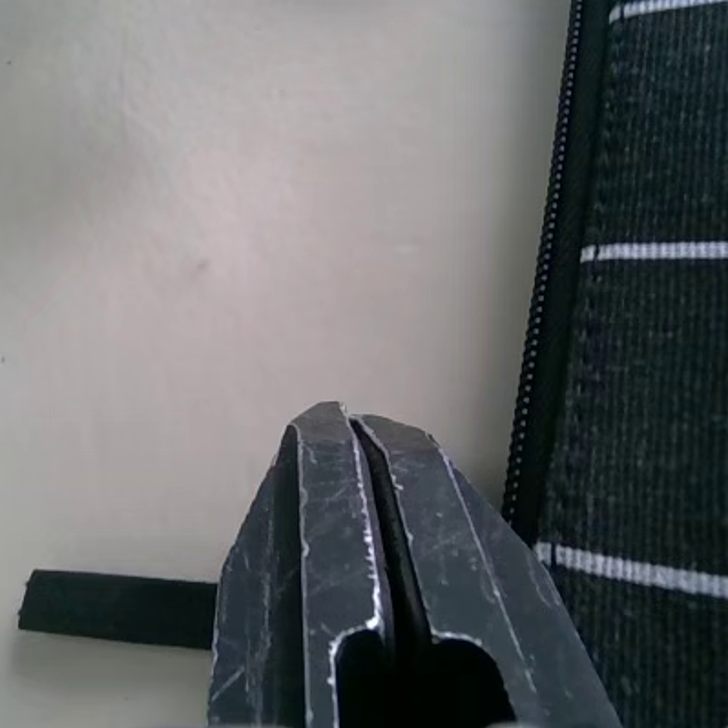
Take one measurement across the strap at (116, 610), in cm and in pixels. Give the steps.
True span ≈ 1.1 cm
Edges: (114, 641), (120, 574)
Apparent span = √((120 − 114)² + (641 − 574)²) = 67 px
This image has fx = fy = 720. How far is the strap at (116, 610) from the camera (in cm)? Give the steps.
Depth = focal length × true span / apparent span = 720 × 1.1 / 67 = 11.8 cm
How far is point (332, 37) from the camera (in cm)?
16.1
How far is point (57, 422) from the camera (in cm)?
14.6
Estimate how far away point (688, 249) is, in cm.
10.4
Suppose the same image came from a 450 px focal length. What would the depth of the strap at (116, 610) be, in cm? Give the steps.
Depth = focal length × true span / apparent span = 450 × 1.1 / 67 = 7.4 cm
